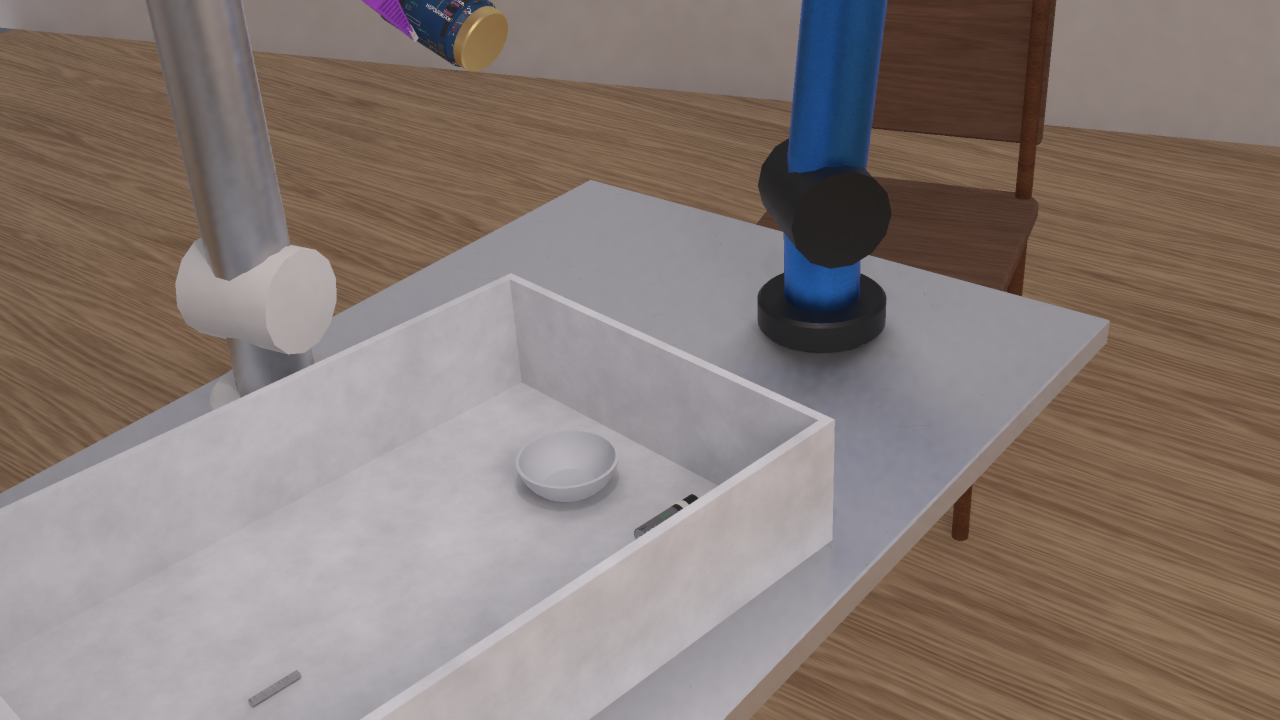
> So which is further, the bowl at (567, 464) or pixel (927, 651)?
Pixel (927, 651)
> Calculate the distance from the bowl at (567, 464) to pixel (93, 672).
43 cm
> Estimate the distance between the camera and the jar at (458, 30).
144 cm
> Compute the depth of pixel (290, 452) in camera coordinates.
122 cm
